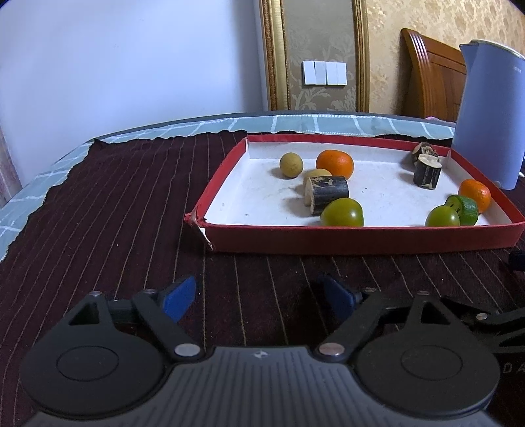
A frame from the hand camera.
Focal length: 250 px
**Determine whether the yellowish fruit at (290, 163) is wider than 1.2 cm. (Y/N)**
Y

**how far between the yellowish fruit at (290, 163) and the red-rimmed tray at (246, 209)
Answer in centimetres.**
8.0

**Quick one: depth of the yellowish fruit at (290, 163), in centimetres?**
27.4

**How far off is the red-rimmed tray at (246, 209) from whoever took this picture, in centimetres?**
24.0

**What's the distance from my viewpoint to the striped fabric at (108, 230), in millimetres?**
234

